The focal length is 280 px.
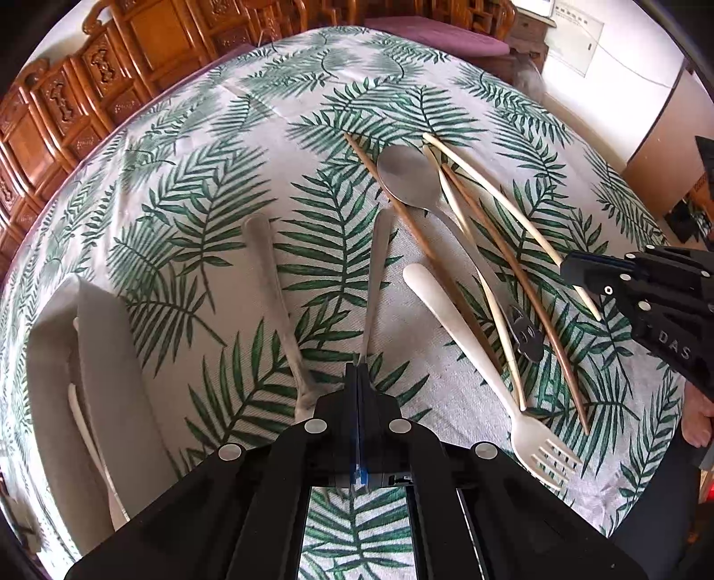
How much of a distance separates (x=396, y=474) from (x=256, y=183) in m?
0.203

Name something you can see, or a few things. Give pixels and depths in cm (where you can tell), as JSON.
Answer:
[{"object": "cream plastic fork", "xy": [464, 339], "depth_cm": 13.0}, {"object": "tray", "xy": [103, 357]}, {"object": "slim metal utensil", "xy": [377, 272], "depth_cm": 15.3}, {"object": "steel spoon", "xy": [404, 179], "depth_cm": 16.4}, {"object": "tablecloth", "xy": [214, 188], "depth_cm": 18.7}]

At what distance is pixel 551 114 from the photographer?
21.4cm

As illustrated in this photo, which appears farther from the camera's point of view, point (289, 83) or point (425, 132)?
point (289, 83)

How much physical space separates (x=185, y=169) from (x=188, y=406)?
0.213 metres

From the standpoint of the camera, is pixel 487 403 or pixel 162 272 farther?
pixel 162 272

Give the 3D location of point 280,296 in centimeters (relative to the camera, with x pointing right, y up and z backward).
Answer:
(-4.3, 0.4, -15.2)

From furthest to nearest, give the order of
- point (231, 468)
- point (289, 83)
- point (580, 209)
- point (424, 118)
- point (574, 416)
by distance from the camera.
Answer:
point (289, 83)
point (424, 118)
point (580, 209)
point (574, 416)
point (231, 468)

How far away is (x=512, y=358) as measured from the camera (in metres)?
0.126

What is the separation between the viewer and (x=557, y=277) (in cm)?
14.5

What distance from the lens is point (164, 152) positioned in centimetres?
22.4

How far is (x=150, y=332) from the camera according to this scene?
150 millimetres

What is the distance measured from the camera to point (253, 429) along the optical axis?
12.7 centimetres

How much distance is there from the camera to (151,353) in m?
0.144

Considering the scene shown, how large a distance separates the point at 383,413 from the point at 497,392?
7.2 centimetres

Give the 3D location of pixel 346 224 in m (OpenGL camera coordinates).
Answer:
(-0.006, 0.049, -0.165)

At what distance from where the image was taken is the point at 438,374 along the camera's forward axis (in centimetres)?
13.2

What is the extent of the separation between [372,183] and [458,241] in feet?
0.232
